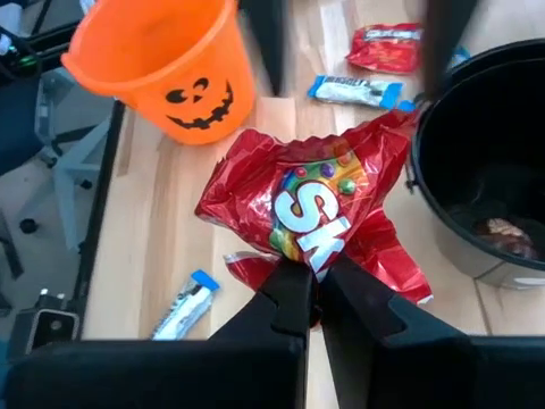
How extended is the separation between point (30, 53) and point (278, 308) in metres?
0.73

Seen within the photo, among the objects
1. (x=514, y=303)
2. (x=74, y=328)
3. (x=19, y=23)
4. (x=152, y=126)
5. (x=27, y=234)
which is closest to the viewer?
(x=514, y=303)

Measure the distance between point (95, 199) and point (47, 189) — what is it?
1.56 meters

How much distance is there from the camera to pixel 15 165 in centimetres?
116.7

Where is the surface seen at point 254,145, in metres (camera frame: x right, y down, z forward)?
(-0.004, -0.015, 0.093)

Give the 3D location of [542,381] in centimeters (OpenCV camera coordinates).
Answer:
(2.7, 1.8, 3.5)

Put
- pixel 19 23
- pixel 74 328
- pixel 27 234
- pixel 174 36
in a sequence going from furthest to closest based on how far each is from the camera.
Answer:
pixel 27 234 > pixel 19 23 > pixel 174 36 > pixel 74 328

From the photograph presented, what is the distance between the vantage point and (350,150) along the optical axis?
0.09m

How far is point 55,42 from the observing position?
0.61 meters

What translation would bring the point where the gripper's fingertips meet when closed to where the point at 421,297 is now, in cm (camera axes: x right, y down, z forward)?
(3.0, 1.0, 0.1)

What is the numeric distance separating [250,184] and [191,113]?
28.4 centimetres

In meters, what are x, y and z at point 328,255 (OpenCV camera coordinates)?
(0.013, 0.012, 0.085)

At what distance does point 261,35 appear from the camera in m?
0.08

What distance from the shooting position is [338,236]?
8.6 centimetres

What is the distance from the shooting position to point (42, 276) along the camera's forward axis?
60.44 inches

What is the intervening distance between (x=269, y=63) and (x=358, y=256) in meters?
0.06

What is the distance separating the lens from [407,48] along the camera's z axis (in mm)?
380

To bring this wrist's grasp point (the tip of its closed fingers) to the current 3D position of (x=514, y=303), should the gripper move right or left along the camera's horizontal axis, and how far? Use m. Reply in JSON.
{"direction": "right", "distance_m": 0.163}

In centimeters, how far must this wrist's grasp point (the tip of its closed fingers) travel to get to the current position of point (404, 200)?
23.8

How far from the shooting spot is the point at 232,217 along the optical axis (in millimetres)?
90

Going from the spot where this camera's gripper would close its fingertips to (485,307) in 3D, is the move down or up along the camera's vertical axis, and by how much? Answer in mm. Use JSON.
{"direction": "down", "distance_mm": 58}

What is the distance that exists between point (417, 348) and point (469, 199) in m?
0.30

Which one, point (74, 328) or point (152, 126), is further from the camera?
point (152, 126)

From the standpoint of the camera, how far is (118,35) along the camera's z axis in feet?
1.26

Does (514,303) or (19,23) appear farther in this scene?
(19,23)

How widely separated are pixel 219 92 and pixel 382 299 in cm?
31.3

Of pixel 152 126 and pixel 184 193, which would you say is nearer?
pixel 184 193
